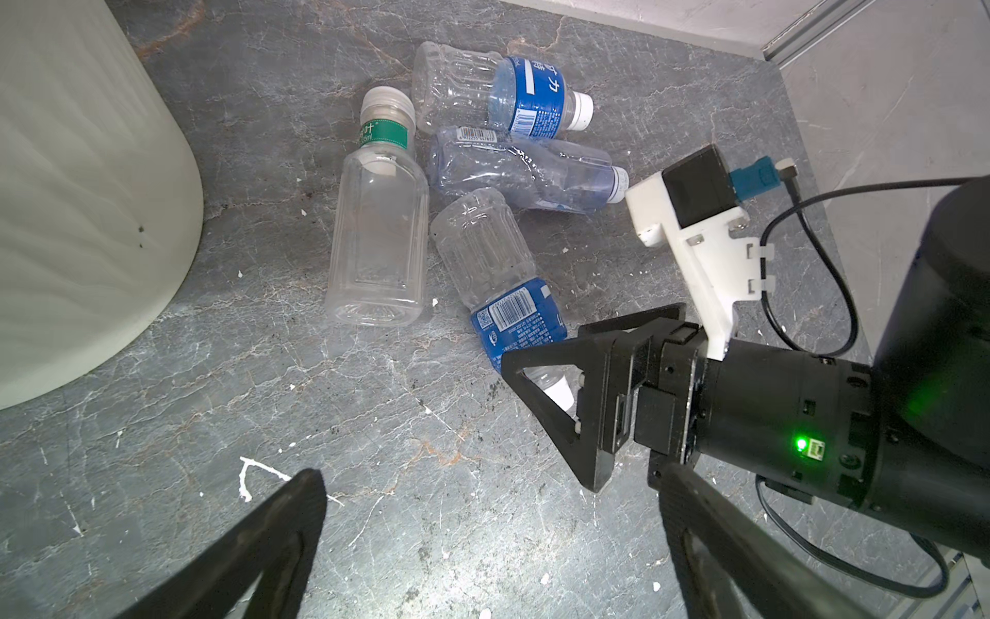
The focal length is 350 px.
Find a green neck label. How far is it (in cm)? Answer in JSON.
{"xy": [379, 130], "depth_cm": 24.6}
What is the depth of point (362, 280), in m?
0.210
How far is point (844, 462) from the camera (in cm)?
13.2
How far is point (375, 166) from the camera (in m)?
0.227
